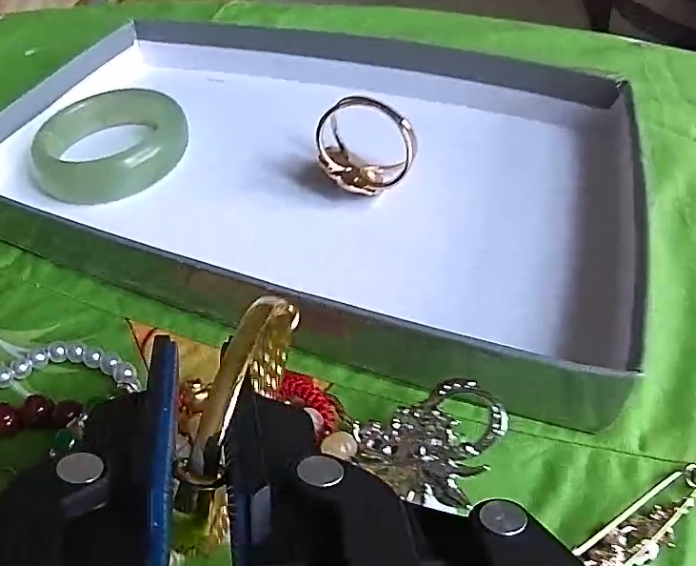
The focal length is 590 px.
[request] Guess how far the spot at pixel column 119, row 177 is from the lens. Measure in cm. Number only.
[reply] 24.1
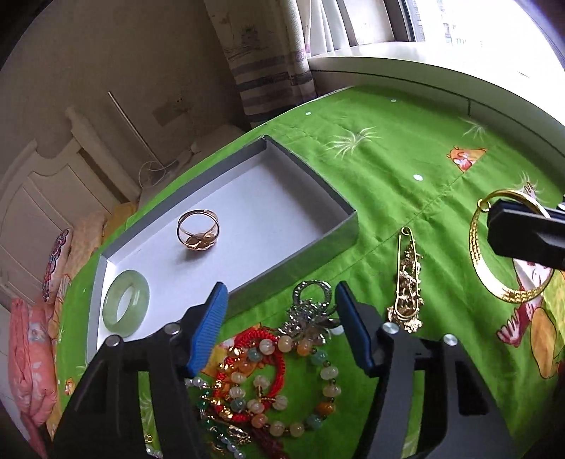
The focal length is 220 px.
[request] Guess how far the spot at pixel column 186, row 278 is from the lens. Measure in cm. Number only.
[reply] 18.7
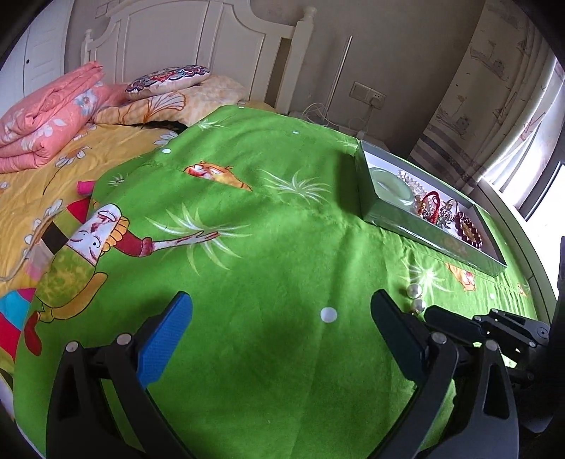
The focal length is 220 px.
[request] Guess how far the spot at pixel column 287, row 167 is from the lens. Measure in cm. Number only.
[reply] 25.2
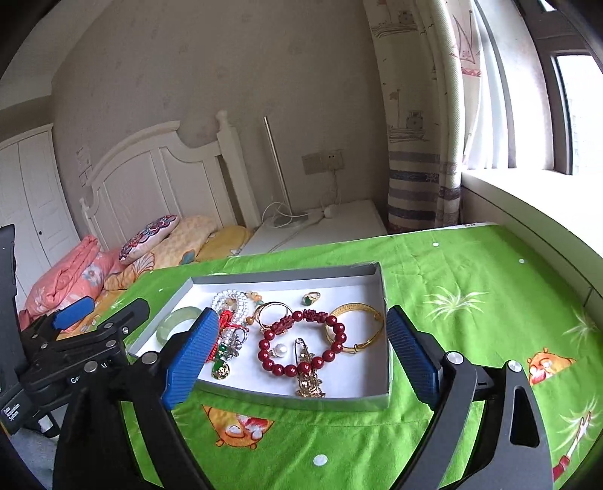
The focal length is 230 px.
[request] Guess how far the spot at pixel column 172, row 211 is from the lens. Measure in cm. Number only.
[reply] 113.6
